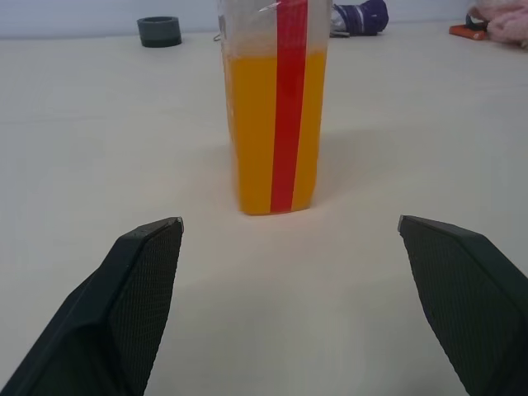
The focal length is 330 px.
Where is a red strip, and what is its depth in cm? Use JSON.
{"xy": [292, 11], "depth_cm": 12.9}
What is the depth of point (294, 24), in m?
0.13
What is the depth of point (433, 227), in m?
0.09
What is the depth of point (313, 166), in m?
0.17
